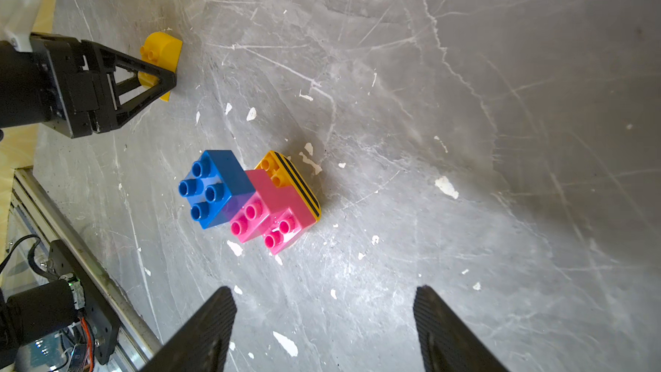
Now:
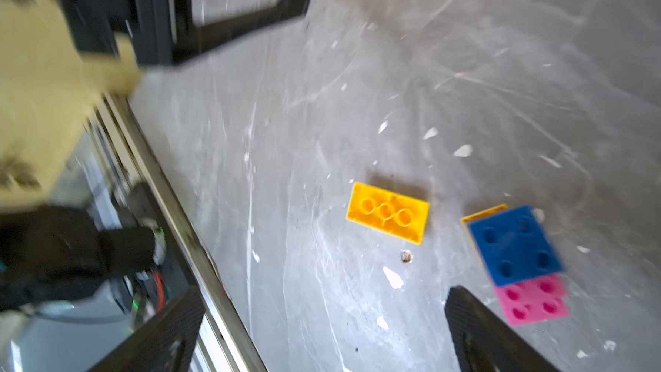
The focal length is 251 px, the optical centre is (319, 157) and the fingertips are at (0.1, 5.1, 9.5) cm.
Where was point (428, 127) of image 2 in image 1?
[225, 103]
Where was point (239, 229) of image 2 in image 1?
[131, 253]
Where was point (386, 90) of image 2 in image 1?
[192, 83]
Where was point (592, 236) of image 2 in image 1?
[345, 150]
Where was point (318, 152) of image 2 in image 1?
[163, 159]
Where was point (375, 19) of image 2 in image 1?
[169, 21]
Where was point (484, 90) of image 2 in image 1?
[252, 52]
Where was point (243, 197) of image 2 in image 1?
[126, 223]
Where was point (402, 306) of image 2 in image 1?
[246, 269]
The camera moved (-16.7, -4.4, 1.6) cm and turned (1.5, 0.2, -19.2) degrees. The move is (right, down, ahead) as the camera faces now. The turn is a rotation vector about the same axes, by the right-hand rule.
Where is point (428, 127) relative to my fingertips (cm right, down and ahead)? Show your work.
Match in image 1: (225, 103)
Lens distortion: small
Corrected for the turn = (225, 103) rotated by (-1.5, -0.2, 19.2) degrees = (246, 82)
Parallax in x = 246 - 428 = -182 px
Pixels from centre = 246 - 319 = -73 px
Depth = (focal length × move right - pixels from centre × move ahead) / parallax = (251 × (-16.7) - (-73) × 1.6) / (-182) = (-4191.7 - (-116.8)) / (-182) = -4074.9 / (-182) = 22.4 cm
Right of the camera = (x - centre x) × depth / focal length = (428 - 319) × 22.4 / 251 = 9.7 cm
Down from the camera = (y - centre y) × depth / focal length = (127 - 157) × 22.4 / 251 = -2.7 cm
From the fingertips = (right, down, depth) - fingertips = (9.7, -2.7, 22.4) - (0.1, 5.1, 9.5) = (9.6, -7.8, 12.9) cm
Between the fingers? no
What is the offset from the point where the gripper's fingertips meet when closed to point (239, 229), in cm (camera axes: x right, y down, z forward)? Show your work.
Match in image 1: (131, 253)
Lens distortion: small
Corrected for the turn = (131, 253) rotated by (-1.5, -0.2, 19.2) degrees = (106, 192)
Parallax in x = 106 - 239 = -133 px
Pixels from centre = 106 - 319 = -213 px
Depth = (focal length × move right - pixels from centre × move ahead) / parallax = (251 × (-16.7) - (-213) × 1.6) / (-133) = (-4191.7 - (-340.8)) / (-133) = -3850.9 / (-133) = 29.0 cm
Right of the camera ≈ -9.2 cm
Down from the camera ≈ 7.7 cm
From the fingertips = (right, down, depth) - fingertips = (-9.2, 7.7, 29.0) - (0.1, 5.1, 9.5) = (-9.3, 2.6, 19.5) cm
Between the fingers? no
